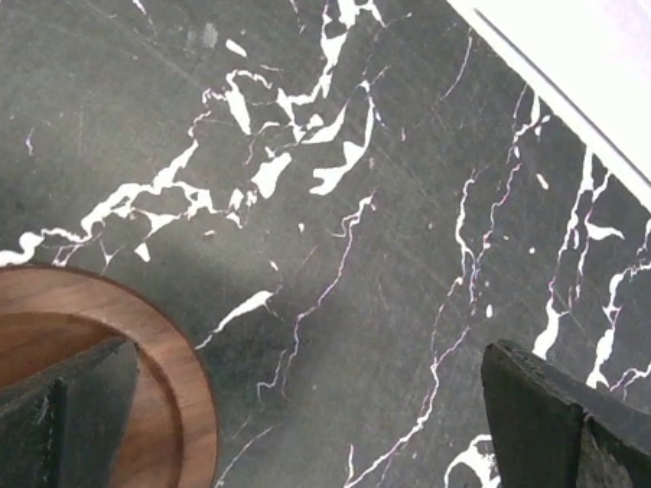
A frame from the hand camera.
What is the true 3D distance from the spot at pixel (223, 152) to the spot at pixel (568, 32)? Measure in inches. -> Roughly 5.4 inches in a straight line.
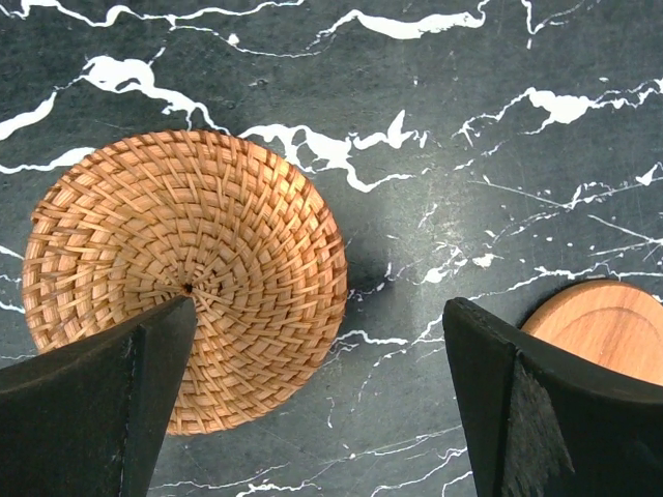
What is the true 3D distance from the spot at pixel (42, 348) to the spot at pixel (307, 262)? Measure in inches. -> Roughly 3.5 inches in a straight line.
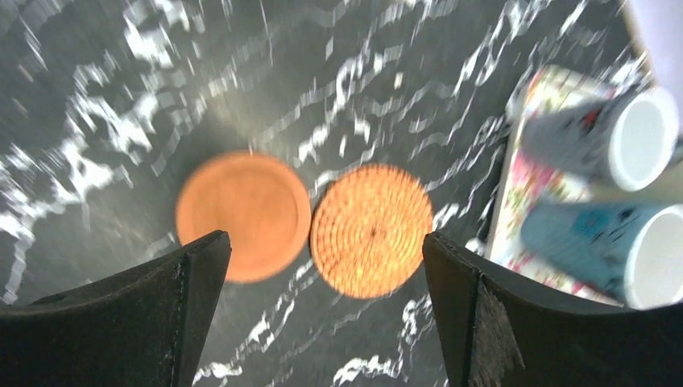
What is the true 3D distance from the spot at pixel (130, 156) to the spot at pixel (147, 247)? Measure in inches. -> Roughly 2.3 inches in a straight line.
